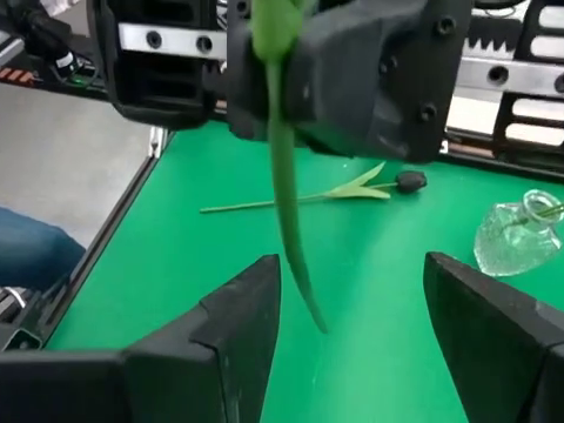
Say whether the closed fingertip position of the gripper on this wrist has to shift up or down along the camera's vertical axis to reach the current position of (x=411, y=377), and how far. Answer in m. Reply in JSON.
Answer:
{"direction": "down", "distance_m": 0.169}

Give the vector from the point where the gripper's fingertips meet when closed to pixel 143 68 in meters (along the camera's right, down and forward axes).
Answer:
(-0.067, -0.069, 0.031)

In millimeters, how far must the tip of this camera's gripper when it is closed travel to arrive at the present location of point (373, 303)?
396

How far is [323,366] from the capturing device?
0.433m

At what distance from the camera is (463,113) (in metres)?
0.688

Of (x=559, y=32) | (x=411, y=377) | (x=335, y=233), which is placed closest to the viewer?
(x=559, y=32)

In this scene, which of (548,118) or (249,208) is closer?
(548,118)

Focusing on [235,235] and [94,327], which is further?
[235,235]

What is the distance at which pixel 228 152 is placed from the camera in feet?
2.150

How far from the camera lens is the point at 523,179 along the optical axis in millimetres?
607

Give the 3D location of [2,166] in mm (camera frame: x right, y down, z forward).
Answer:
(-1377, -224, 1982)

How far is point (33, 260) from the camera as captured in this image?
889 millimetres

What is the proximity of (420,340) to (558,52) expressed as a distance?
40.4 centimetres

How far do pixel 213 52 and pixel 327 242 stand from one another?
430 millimetres

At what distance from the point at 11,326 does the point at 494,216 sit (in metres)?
0.565

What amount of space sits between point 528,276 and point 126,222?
0.571m

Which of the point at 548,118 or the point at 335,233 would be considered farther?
the point at 335,233

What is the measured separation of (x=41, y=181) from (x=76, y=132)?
1.225 ft

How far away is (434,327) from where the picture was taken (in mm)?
95

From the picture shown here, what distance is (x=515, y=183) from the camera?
1.975 ft

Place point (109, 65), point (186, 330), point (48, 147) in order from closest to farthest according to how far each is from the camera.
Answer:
point (186, 330)
point (109, 65)
point (48, 147)

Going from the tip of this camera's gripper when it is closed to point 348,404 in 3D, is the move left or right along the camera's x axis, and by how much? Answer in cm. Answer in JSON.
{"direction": "right", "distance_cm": 5.4}

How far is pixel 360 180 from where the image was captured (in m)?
0.602

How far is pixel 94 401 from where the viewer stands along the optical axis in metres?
0.037

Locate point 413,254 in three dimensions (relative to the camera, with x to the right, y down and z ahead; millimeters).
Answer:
(184, 60, 524)

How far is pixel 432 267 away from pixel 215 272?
0.446 meters

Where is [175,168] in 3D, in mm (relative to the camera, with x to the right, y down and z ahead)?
(-171, -70, 636)
